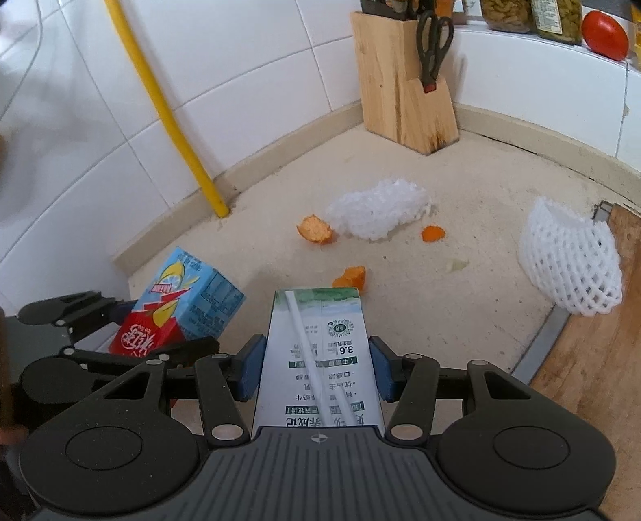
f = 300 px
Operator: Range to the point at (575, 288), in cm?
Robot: Roughly 15.6 cm from the viewpoint.
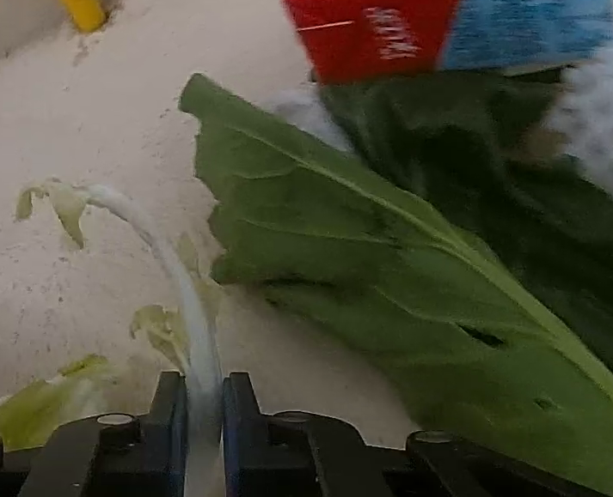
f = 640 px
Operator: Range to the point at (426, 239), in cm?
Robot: Roughly 16.9 cm from the viewpoint.
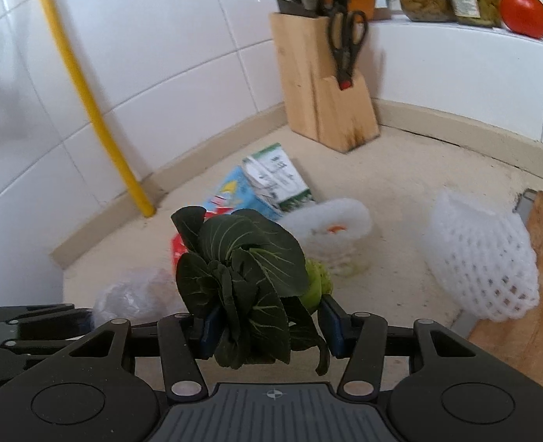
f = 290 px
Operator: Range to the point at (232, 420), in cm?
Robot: Roughly 4.6 cm from the viewpoint.
